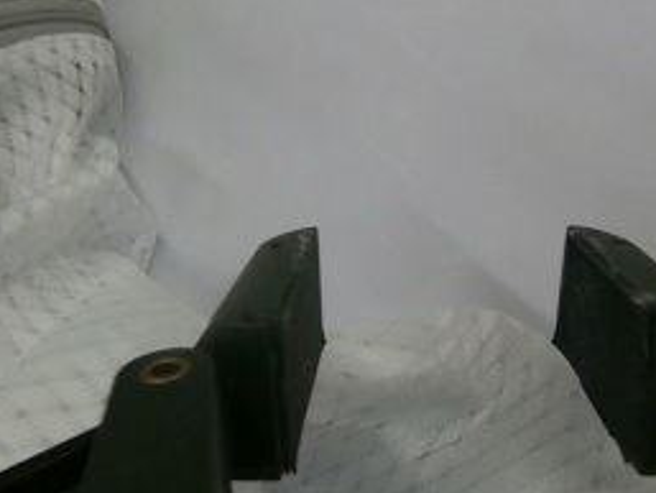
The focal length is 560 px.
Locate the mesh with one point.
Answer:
(445, 397)

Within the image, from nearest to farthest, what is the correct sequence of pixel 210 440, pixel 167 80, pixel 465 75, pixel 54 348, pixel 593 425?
1. pixel 210 440
2. pixel 593 425
3. pixel 54 348
4. pixel 465 75
5. pixel 167 80

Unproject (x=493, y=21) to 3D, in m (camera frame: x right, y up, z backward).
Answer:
(0.056, 0.075, -0.181)

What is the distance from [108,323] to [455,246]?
91mm

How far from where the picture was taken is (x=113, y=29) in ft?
0.777

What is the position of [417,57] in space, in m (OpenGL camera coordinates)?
(0.030, 0.063, -0.182)

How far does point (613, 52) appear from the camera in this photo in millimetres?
161

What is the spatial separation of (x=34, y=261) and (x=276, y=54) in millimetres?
103

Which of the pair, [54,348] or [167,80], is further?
[167,80]

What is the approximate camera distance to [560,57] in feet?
0.543

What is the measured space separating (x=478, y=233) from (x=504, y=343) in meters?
0.047

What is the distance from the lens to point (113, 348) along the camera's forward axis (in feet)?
0.456

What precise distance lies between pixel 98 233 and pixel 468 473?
0.131 metres

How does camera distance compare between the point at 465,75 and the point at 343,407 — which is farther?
the point at 465,75

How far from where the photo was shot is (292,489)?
0.343ft

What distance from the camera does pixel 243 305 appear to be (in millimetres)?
76

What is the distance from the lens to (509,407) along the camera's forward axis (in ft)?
0.322

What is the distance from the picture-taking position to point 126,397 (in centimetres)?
6.6
